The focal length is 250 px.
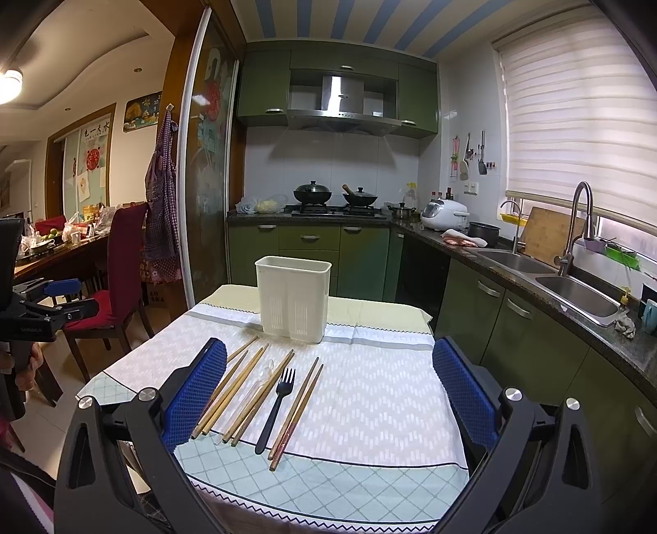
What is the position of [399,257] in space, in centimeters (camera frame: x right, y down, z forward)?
(52.8, -10.1, 178.6)

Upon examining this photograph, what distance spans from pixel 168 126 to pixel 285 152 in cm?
127.9

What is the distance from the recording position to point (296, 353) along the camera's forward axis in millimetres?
476

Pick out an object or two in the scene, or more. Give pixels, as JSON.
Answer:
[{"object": "poster", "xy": [95, 130]}]

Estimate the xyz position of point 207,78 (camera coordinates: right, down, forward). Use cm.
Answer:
(-73.2, -119.4, 109.2)

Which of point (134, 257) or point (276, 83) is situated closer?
point (134, 257)

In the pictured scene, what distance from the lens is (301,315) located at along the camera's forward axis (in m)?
0.49

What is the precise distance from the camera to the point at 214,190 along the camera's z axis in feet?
5.20

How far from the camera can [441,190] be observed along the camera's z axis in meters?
1.99

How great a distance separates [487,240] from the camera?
120.6 centimetres

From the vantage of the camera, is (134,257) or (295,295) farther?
(134,257)

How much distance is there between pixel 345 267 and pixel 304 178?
0.96 meters

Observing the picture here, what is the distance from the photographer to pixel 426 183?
2.21m

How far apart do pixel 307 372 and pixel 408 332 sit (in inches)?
10.38

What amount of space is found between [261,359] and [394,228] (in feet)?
5.35

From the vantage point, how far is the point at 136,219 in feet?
3.57

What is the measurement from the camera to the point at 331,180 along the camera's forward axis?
7.665 ft

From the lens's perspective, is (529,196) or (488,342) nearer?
(488,342)
